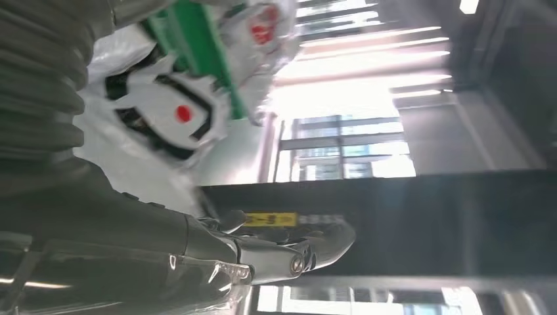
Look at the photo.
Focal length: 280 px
Operator: What's the camera's distance to the spot at pixel (364, 273)? Tell me briefly.
Robot: The depth is 0.306 meters.
Operator: What's the camera's distance to the spot at pixel (494, 277)? Tell me briefly.
Robot: The depth is 0.280 meters.
Operator: What's the camera's distance to the spot at pixel (234, 206)? Tell me briefly.
Robot: The depth is 0.397 meters.
Operator: What's the camera's distance to the spot at pixel (505, 275)? Tell me briefly.
Robot: The depth is 0.279 meters.
Operator: What's the camera's distance to the spot at pixel (256, 118)? Tell me briefly.
Robot: The depth is 0.581 meters.
